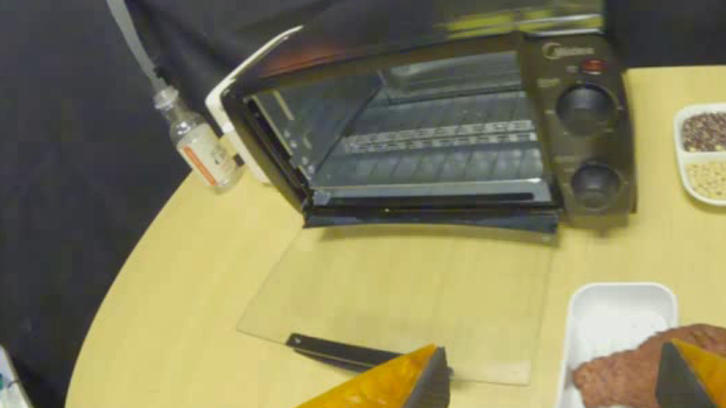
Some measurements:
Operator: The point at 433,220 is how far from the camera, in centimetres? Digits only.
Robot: 39.0
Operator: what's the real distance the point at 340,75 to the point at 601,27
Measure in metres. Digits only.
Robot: 0.194
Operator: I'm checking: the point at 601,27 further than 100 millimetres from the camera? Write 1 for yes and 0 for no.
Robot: 1
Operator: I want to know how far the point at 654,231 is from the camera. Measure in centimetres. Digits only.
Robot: 29.9
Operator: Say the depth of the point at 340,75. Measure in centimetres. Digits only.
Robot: 32.7
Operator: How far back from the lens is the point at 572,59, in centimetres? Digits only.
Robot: 22.4
